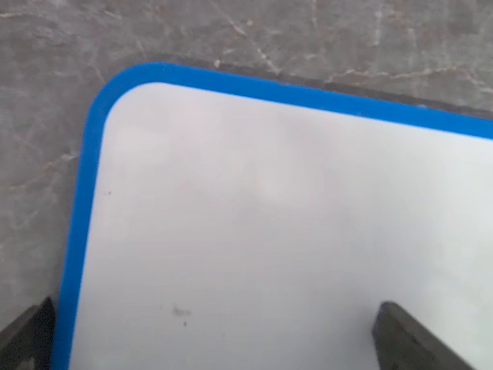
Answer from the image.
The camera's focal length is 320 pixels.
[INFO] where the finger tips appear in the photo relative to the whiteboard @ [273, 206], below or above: Below.
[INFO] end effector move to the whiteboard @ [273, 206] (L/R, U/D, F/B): 0.8in to the right, 1.1in up, 0.7in forward.
